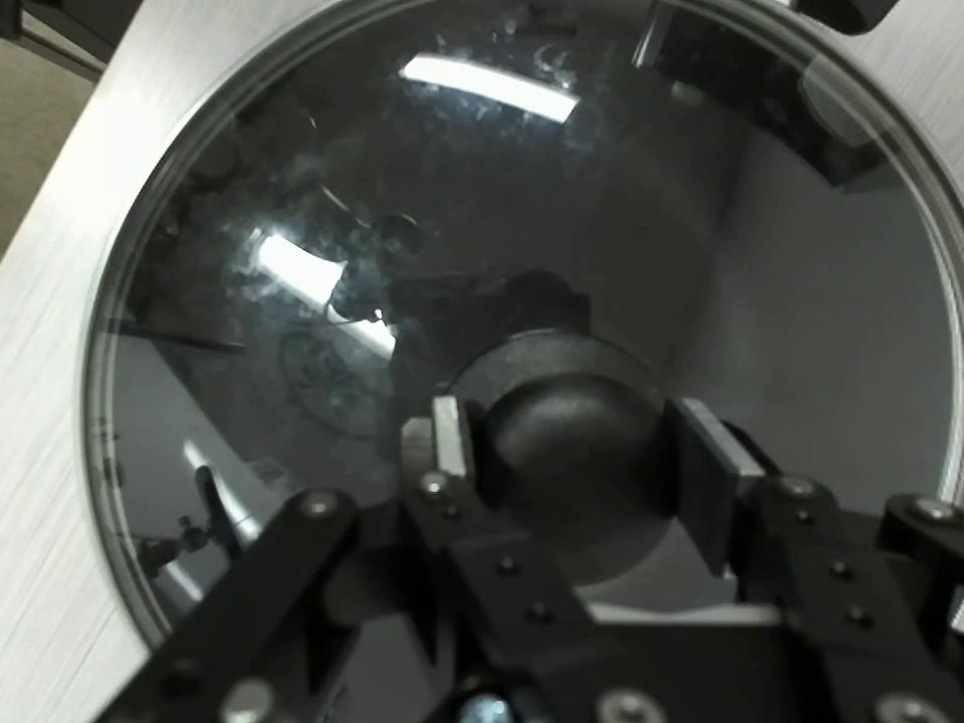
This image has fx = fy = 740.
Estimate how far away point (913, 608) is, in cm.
11.7
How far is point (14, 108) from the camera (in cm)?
120.8
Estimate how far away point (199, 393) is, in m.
0.214
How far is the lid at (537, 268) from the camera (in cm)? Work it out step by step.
Physical size ~ 24.3 cm
Opposite edges: (89, 351), (952, 193)
Apparent size = sqrt((952 - 89)**2 + (351 - 193)**2) = 877 px
Depth = focal length * physical size / apparent size = 740 * 24.3 / 877 = 20.5 cm
